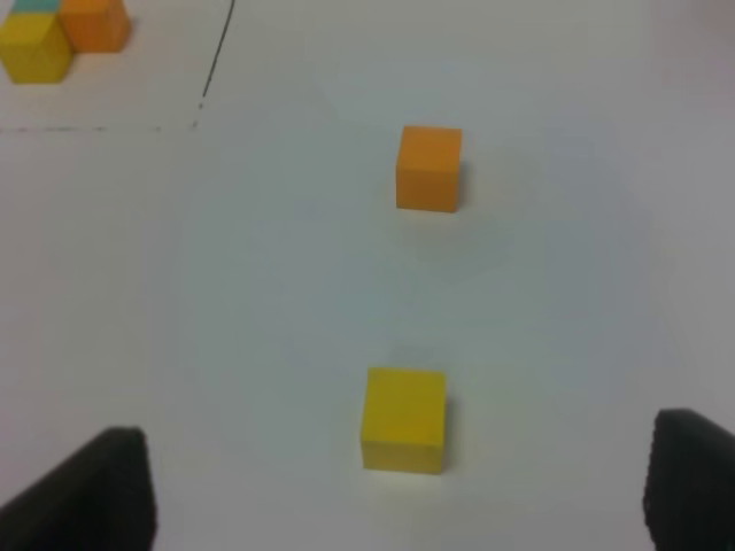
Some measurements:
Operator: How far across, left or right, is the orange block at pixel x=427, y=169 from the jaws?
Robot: right 3.6 cm
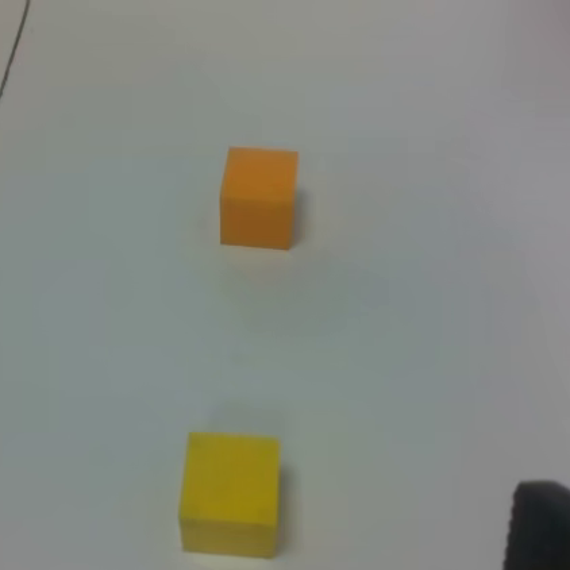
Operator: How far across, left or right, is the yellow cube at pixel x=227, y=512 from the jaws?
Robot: right 1.9 cm
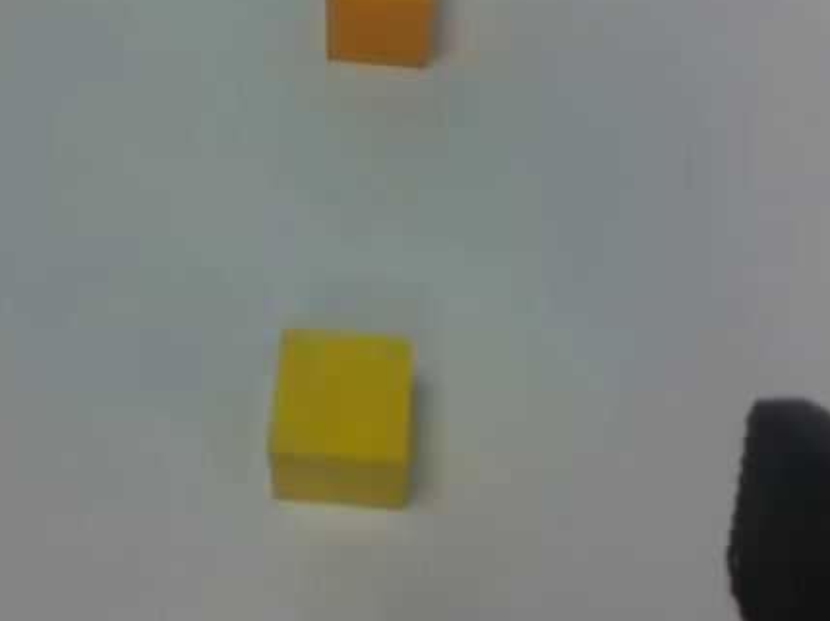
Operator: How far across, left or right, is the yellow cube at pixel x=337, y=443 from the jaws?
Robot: right 2.1 cm
